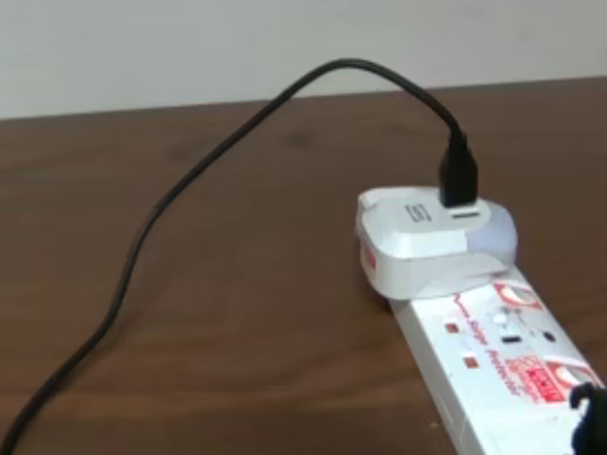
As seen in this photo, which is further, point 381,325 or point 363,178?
point 363,178

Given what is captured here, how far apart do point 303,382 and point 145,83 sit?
1.156 ft

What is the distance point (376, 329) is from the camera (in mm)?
370

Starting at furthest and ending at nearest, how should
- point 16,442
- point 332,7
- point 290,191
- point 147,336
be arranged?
point 332,7 > point 290,191 > point 147,336 > point 16,442

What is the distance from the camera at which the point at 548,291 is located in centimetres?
39.7

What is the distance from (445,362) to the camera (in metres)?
0.32

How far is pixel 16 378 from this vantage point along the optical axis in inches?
13.06

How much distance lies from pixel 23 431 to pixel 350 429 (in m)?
0.14

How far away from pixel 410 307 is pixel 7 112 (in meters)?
0.41

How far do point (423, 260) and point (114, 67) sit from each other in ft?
1.16

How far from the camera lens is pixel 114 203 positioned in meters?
0.47

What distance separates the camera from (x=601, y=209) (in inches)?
18.36

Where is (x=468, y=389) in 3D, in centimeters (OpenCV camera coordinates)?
(6.4, 6.5, 30.3)

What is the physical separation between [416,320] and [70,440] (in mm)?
165

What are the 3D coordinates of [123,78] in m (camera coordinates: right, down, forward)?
(-0.153, -0.126, 0.593)

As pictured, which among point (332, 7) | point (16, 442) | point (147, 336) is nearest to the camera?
point (16, 442)

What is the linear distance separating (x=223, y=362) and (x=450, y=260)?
116mm

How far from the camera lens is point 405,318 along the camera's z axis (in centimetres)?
35.9

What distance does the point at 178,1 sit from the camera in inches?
22.35

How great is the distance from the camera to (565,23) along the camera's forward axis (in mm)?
638

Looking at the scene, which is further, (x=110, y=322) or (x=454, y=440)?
(x=110, y=322)

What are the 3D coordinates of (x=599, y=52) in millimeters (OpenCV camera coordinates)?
(249, -151, 658)

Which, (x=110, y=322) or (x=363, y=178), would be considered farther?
(x=363, y=178)
